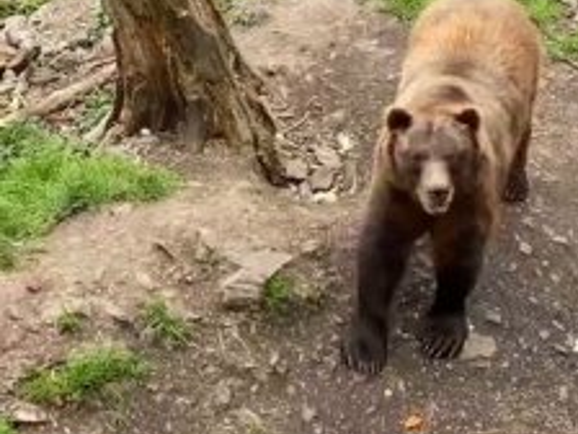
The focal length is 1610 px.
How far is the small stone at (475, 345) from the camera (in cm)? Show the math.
Edges: (487, 334), (475, 365)
True size ≈ 11.0 cm
Apparent size = √((487 − 475)² + (365 − 334)²) = 33 px
Distance from the camera = focal length × true size / apparent size = 1610 × 11.0 / 33 = 536.7 cm
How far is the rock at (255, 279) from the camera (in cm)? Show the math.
Edges: (226, 307), (282, 252)
True size ≈ 26.3 cm
Apparent size = √((282 − 226)² + (307 − 252)²) = 78 px
Distance from the camera = focal length × true size / apparent size = 1610 × 26.3 / 78 = 542.9 cm
